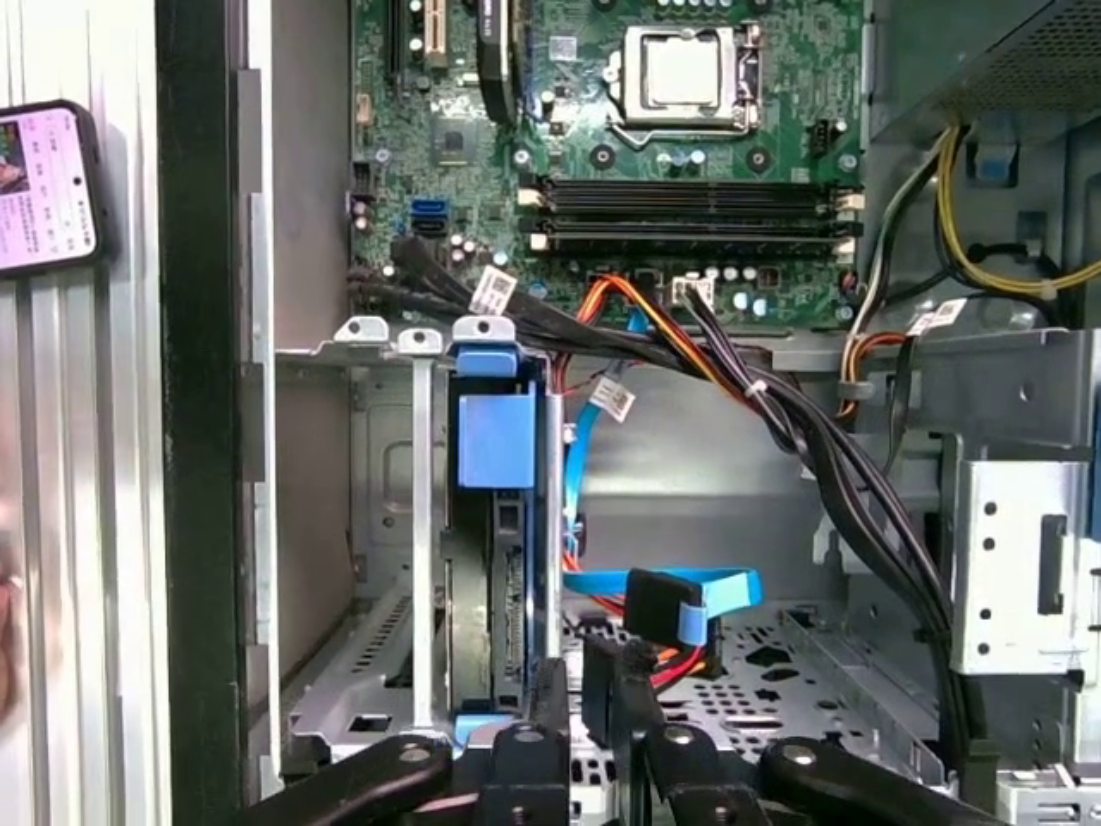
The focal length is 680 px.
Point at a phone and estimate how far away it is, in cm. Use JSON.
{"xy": [43, 188], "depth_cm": 32.9}
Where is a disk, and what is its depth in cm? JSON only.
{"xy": [494, 570], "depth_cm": 19.8}
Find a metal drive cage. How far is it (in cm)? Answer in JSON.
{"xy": [387, 518], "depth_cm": 34.7}
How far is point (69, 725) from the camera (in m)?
0.36
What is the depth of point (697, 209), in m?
0.32
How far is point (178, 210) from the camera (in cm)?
17.1
